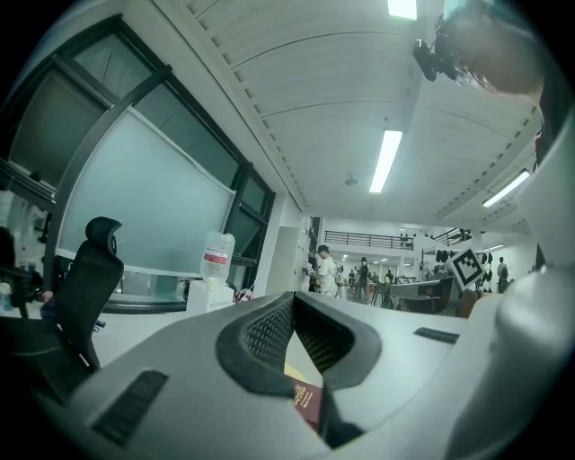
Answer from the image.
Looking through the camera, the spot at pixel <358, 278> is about 459.6 cm away.
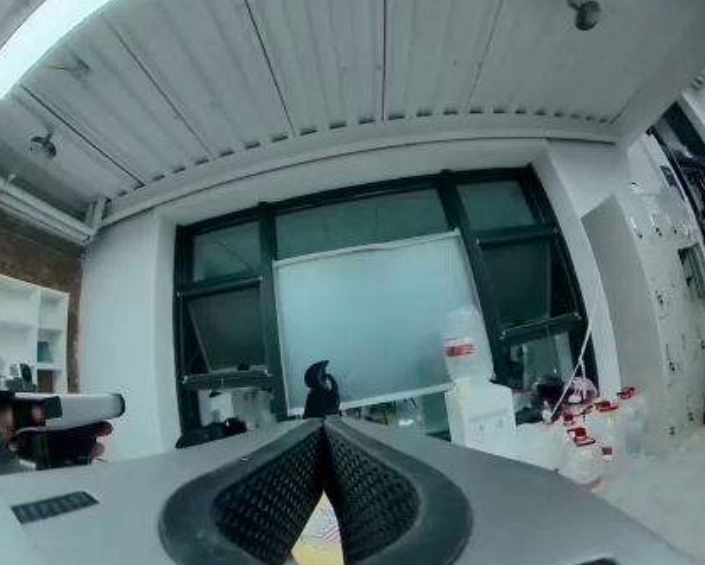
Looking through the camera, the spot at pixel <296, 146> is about 188.3 cm away.
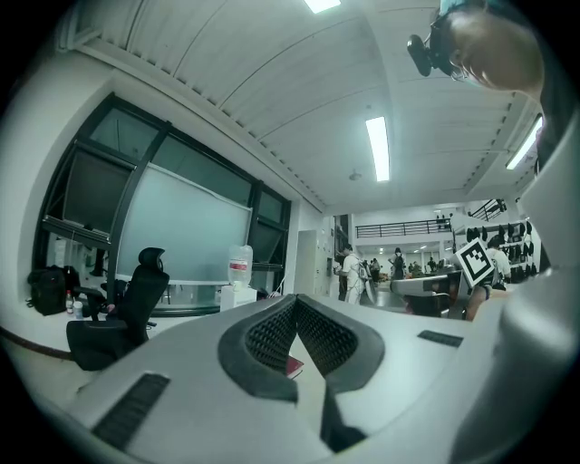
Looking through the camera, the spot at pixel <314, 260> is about 238.4 cm away.
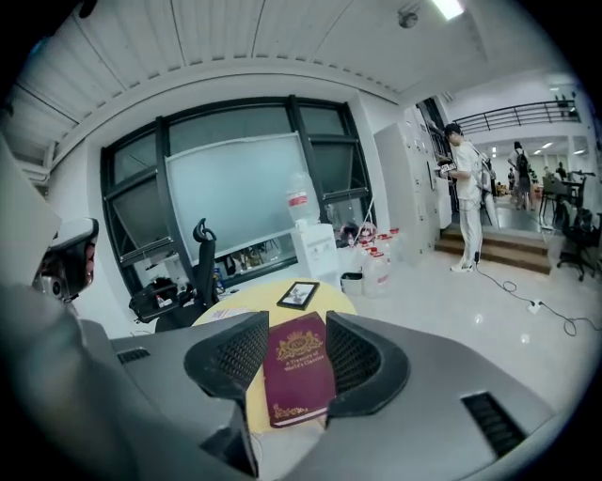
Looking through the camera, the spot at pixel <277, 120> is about 153.8 cm away.
